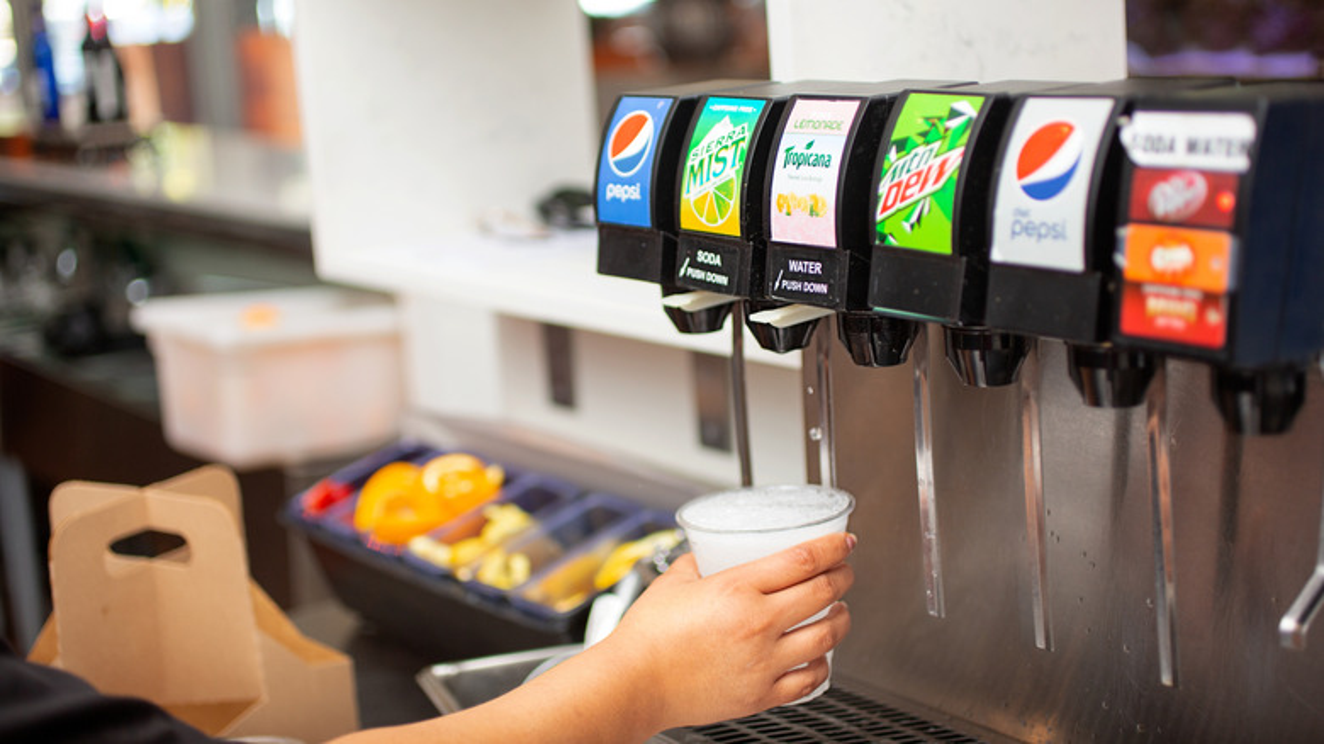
| distance from the surface at (679, 248) to the white plastic bin near (275, 374) (metres) | 1.21 |
| the condiment bin near (430, 585)/the white plastic bin near (275, 374) closer to camera | condiment bin |
| shallower of the dispenser lever near (1163, 520) and the surface at (513, 19) | dispenser lever near (1163, 520) |
| depth reading for the surface at (973, 417) (metres) | 1.25 |
